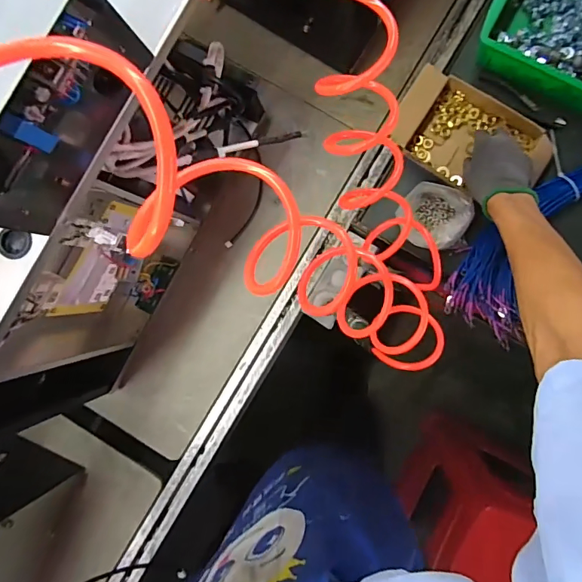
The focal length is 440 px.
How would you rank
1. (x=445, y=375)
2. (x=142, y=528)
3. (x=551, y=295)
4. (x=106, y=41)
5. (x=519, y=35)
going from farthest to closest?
1. (x=445, y=375)
2. (x=142, y=528)
3. (x=519, y=35)
4. (x=106, y=41)
5. (x=551, y=295)

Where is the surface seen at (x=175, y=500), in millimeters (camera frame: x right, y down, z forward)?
(-173, 321, 745)

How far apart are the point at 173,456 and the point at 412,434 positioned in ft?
3.13

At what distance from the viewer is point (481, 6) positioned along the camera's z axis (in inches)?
25.46

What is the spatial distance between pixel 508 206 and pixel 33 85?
47.3 cm

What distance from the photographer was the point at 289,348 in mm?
1336

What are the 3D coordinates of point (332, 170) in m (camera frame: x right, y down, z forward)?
(0.069, -0.195, 0.684)

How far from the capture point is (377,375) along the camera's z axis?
1544mm

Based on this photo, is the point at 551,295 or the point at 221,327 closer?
the point at 551,295

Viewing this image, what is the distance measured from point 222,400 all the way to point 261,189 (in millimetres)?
341

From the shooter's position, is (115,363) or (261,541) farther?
(115,363)

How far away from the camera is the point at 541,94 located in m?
0.60

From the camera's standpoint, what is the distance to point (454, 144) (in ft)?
2.09

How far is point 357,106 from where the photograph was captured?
0.68 m

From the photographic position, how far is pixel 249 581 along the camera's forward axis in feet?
1.59

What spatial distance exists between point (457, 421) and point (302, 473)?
83.7 cm

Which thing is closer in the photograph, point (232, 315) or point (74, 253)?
point (74, 253)

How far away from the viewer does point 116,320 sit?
739 millimetres

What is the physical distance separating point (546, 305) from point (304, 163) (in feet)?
1.46

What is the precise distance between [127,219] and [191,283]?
14.1cm

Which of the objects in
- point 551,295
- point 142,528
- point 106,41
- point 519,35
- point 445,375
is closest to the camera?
point 551,295

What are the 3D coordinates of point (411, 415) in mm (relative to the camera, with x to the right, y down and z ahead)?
(412, 411, 1467)

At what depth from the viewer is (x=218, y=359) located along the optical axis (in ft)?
2.40
